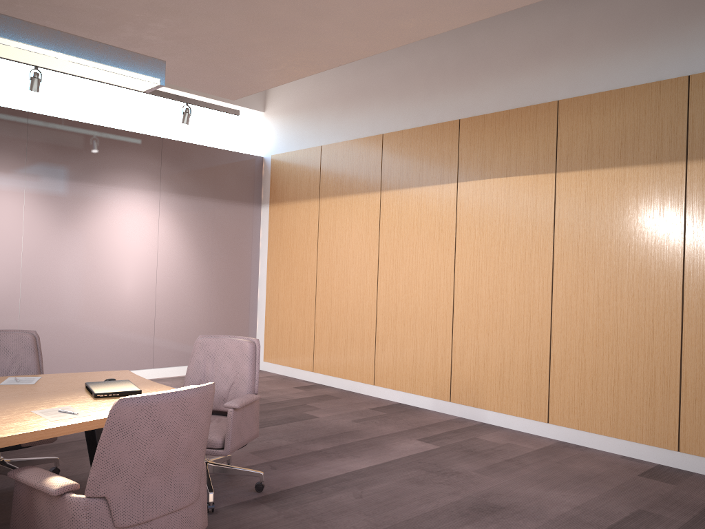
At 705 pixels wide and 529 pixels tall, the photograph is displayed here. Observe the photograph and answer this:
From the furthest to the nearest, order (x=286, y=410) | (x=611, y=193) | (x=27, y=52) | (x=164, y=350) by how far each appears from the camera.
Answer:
(x=164, y=350) → (x=286, y=410) → (x=611, y=193) → (x=27, y=52)

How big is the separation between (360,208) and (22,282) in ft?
12.6

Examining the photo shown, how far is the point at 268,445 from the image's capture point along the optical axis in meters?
4.93

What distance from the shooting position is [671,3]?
15.9ft

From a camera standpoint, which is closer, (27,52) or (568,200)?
(27,52)

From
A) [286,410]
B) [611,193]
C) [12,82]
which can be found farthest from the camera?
[12,82]

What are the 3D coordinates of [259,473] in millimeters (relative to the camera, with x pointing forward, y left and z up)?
(3866, 591, -1323)

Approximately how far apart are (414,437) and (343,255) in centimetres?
279

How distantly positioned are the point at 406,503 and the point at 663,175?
3.24 meters

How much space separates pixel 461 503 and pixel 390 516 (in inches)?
20.5

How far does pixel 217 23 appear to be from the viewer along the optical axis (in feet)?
13.8

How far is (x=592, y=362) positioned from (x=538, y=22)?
315 cm

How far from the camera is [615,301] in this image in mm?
5082

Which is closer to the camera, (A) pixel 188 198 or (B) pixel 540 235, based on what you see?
(B) pixel 540 235

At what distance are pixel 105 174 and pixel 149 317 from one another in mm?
1809

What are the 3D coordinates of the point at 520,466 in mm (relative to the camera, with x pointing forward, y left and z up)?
(4607, -1270, -1525)

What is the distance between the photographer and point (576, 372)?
5303 millimetres

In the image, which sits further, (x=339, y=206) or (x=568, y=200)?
(x=339, y=206)

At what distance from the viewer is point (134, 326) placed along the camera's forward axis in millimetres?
7493

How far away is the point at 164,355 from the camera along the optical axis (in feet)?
25.5

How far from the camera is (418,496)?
3910 mm

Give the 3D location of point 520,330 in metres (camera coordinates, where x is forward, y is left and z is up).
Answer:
(5.70, -1.57, -0.62)

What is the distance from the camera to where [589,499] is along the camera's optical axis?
3969 millimetres
